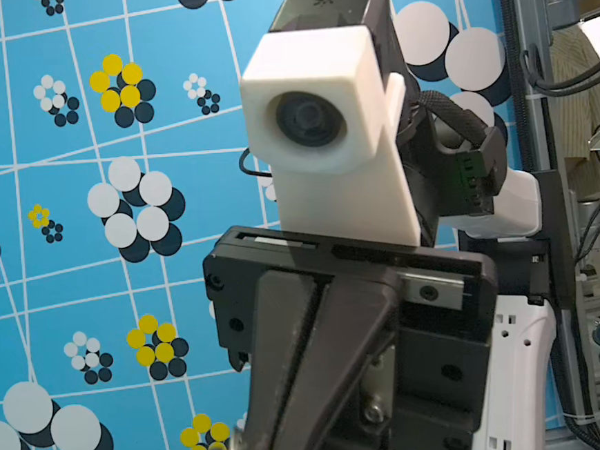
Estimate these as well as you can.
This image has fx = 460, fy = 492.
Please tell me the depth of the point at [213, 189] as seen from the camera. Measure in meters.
About 0.639 meters from the camera.
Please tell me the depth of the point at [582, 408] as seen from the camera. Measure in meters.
About 0.718 meters from the camera.
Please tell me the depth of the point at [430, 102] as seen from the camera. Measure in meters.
About 0.265 meters from the camera.
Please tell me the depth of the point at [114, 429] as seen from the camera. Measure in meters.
About 0.674 meters from the camera.
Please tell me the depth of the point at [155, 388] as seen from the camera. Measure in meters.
About 0.672 meters from the camera.
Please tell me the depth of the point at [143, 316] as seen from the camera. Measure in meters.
About 0.654 meters from the camera.
